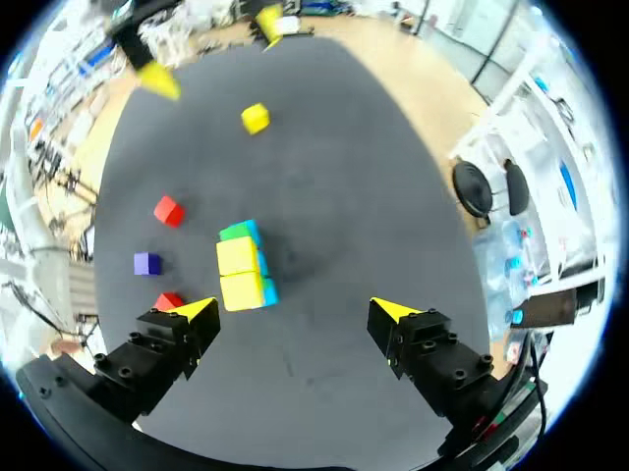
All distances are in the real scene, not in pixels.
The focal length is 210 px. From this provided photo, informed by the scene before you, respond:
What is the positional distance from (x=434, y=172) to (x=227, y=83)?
465mm

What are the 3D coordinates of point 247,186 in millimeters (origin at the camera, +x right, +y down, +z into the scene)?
(-77, -60, 289)

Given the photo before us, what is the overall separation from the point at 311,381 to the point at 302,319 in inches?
3.54

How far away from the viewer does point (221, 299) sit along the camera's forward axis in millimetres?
244

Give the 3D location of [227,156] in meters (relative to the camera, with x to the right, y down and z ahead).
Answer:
(-0.117, -0.115, 0.304)

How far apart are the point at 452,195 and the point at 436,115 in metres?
1.751

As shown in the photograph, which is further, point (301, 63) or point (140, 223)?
point (301, 63)

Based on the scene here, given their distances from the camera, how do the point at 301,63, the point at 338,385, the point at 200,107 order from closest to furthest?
the point at 338,385 → the point at 200,107 → the point at 301,63

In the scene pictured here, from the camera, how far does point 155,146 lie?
0.312 meters

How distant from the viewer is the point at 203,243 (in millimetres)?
264

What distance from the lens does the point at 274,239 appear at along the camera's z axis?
0.269m

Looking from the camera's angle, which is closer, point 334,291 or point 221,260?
point 221,260

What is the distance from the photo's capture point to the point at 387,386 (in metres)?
0.211

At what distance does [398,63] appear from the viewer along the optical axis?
1.617 m

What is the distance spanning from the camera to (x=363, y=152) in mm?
311

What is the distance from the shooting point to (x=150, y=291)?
9.45 inches

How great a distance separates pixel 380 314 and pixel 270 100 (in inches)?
15.51

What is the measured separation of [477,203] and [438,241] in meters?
0.797

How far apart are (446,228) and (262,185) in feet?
0.980

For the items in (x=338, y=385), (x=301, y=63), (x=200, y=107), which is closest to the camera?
(x=338, y=385)

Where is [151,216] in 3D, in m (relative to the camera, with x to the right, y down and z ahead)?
(-0.240, -0.020, 0.272)

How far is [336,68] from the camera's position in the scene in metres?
0.383

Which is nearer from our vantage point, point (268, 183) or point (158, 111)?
point (268, 183)
